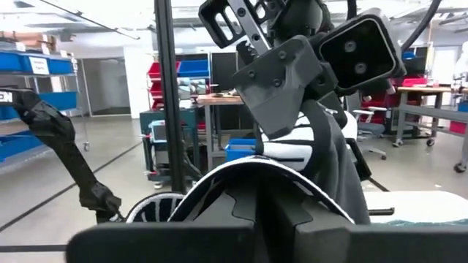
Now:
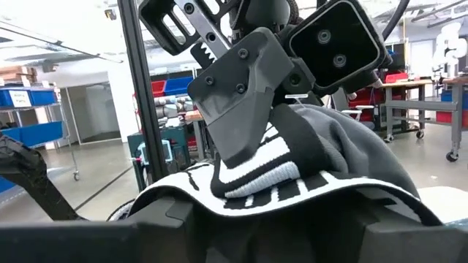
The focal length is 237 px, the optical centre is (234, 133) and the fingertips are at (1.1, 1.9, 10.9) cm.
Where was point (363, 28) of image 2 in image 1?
[384, 43]
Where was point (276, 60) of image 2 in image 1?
[308, 63]
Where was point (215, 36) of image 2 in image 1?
[259, 37]
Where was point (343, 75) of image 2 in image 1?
[361, 80]
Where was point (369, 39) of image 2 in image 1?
[388, 52]
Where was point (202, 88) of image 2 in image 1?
[244, 79]
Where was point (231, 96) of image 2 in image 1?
[268, 88]
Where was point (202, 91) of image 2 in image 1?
[244, 82]
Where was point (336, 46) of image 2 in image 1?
[359, 55]
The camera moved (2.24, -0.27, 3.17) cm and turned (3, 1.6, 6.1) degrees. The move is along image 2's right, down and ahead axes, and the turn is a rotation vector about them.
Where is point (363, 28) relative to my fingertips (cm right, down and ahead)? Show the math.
Same point in image 1: (384, 43)
Lens distortion: small
Without the rotation = (384, 43) rotated by (-3, -1.6, -6.1) degrees = (363, 44)
Parallax in y = 44 - 28 = 16 px
Pixels from centre = 44 - 133 = -89 px
Depth = (focal length * move down - pixels from centre * move ahead) / parallax = (237 * (-0.27) - (-89) * 3.17) / 16 = (-63.99 - (-282.13)) / 16 = 218.14 / 16 = 13.6 cm
Right of the camera = (x - centre x) * depth / focal length = (363 - 234) * 13.6 / 237 = 7.4 cm
Down from the camera = (y - centre y) * depth / focal length = (28 - 133) * 13.6 / 237 = -6.0 cm
From the fingertips = (right, down, depth) - fingertips = (7.4, -6.0, 13.6) - (1.1, 1.9, 10.9) = (6.3, -7.9, 2.7) cm
Between the fingers? no
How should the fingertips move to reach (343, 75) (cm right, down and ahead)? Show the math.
Same point in image 1: (361, 80)
Lens distortion: small
Without the rotation = (361, 80) rotated by (-3, -1.6, -6.1) degrees = (346, 81)
Parallax in y = 81 - 75 = 6 px, too small to triangulate
Estimated depth ≈ 15.3 cm
Right of the camera = (x - centre x) * depth / focal length = (343 - 234) * 15.3 / 237 = 7.0 cm
Down from the camera = (y - centre y) * depth / focal length = (75 - 133) * 15.3 / 237 = -3.7 cm
From the fingertips = (right, down, depth) - fingertips = (7.0, -3.7, 15.3) - (1.1, 1.9, 10.9) = (5.9, -5.6, 4.4) cm
Between the fingers? no
